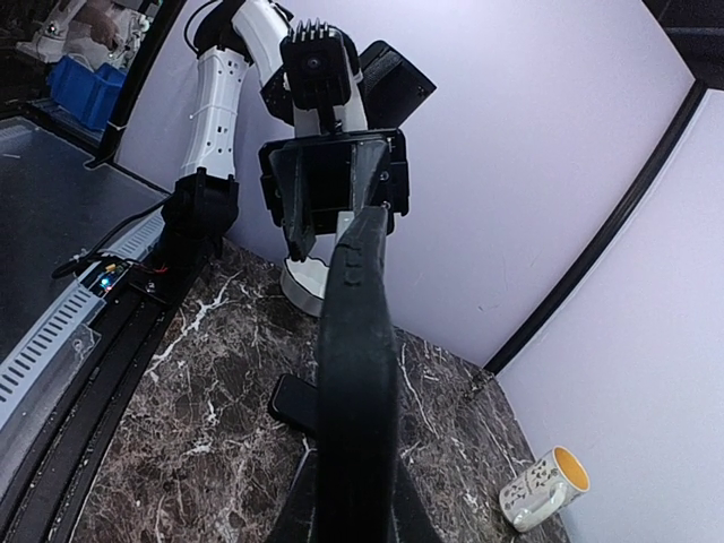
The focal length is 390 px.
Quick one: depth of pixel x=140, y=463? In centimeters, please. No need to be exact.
around 28 cm

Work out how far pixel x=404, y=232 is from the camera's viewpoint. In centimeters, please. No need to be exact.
around 78 cm

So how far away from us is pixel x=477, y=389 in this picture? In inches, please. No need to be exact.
around 31 in

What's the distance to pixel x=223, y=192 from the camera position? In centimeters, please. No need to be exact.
around 48 cm

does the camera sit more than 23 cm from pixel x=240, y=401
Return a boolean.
true

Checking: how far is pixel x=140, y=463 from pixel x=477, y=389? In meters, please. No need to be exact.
around 0.68 m

